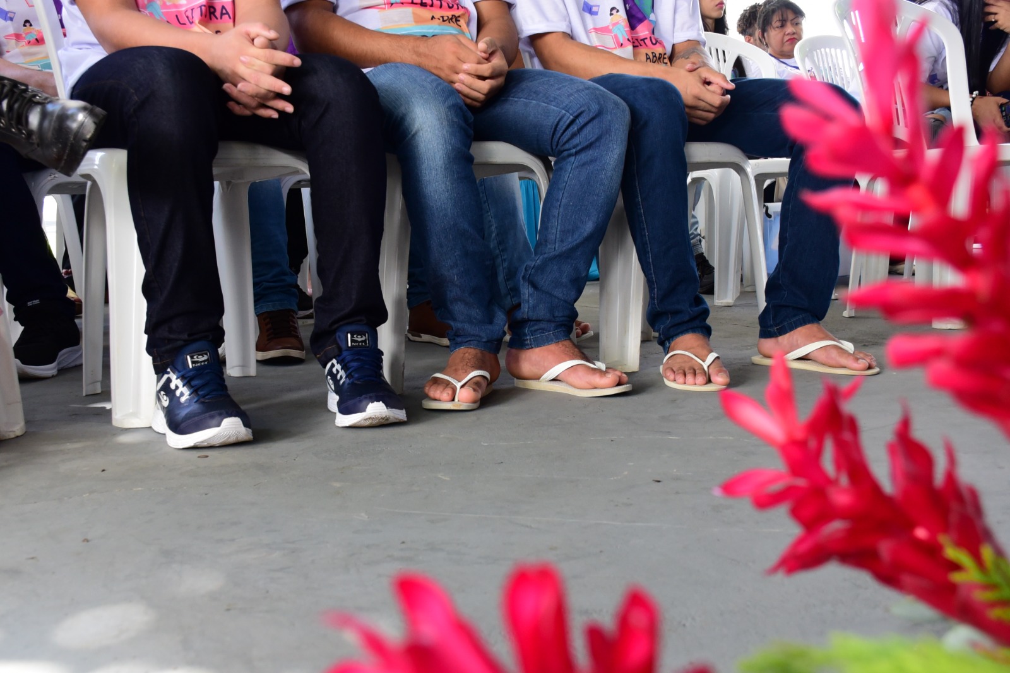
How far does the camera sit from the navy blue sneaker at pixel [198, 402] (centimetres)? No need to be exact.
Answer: 233 centimetres
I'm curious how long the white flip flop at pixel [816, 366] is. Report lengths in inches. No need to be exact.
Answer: 10 inches
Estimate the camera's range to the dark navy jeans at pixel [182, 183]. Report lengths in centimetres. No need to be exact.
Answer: 234 centimetres
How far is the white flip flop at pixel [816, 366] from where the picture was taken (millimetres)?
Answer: 2763 millimetres
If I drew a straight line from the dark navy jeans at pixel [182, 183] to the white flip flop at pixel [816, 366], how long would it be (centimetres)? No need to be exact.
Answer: 129 centimetres
